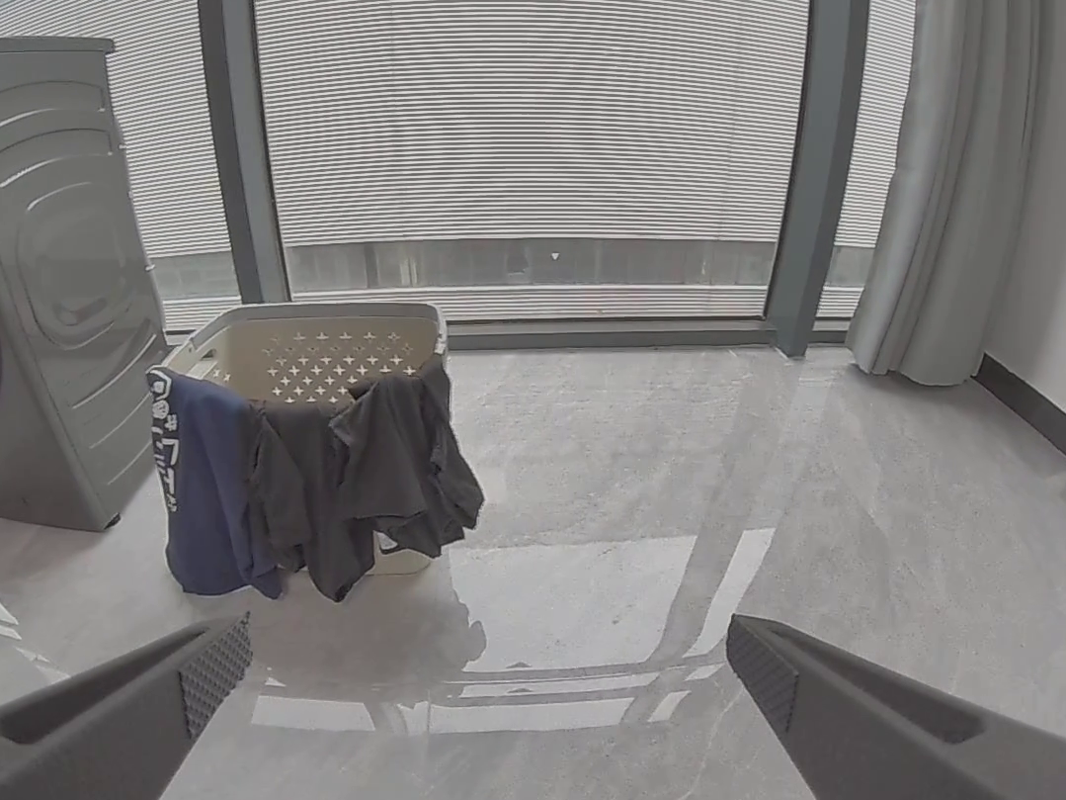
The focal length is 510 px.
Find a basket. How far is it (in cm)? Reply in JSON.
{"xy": [306, 350], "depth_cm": 83.2}
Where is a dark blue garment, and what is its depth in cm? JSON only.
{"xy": [201, 419], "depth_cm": 56.9}
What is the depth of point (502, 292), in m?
1.433
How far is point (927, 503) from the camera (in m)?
0.807
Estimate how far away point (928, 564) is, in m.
0.682
